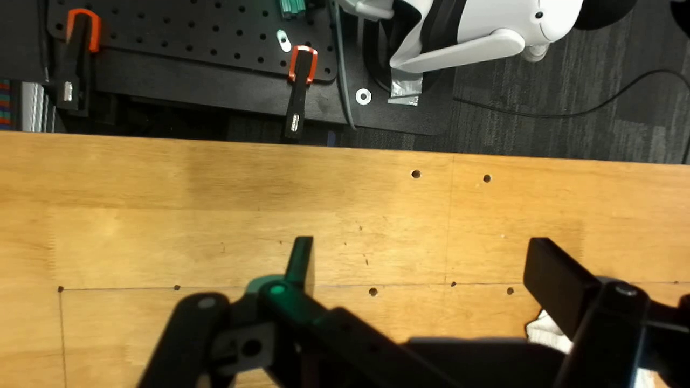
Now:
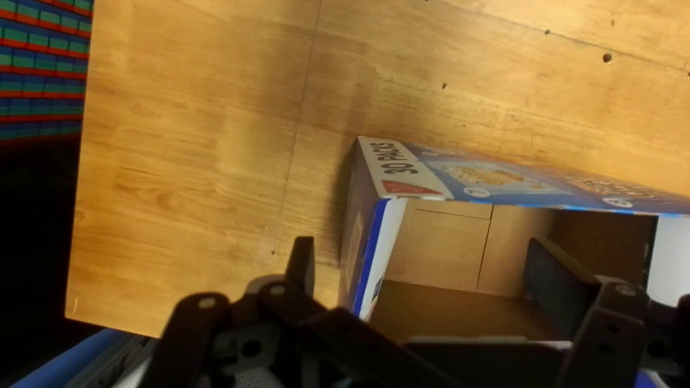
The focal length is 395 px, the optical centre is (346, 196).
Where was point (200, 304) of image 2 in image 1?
on the gripper
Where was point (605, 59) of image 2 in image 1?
[371, 294]
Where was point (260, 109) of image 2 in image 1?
out of view
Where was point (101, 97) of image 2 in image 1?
out of view
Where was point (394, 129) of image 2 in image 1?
out of view
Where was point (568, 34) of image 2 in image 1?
[329, 284]
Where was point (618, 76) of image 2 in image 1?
[388, 308]
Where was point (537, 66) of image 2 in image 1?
hidden
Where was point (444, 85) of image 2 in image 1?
hidden
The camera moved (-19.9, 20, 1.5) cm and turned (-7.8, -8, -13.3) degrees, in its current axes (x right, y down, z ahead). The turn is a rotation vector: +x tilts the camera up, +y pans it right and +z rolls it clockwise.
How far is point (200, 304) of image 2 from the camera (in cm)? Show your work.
Same point in image 1: it moves with the camera, so can't triangulate
Depth by eye ≈ 10.4 cm
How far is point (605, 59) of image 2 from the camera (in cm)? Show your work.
Same point in image 1: (371, 294)
Lens distortion: small
Corrected for the turn = (371, 294) rotated by (7.8, 8, 13.3) degrees = (408, 249)
Shift in x = 408 - 605 = -197 px
Pixels from centre = 408 - 346 = 62 px
Depth = (focal length × move right - pixels from centre × move ahead) / shift = (395 × (-19.9) - 62 × 1.5) / (-197) = (-7860.5 - 93) / (-197) = -7953.5 / (-197) = 40.4 cm
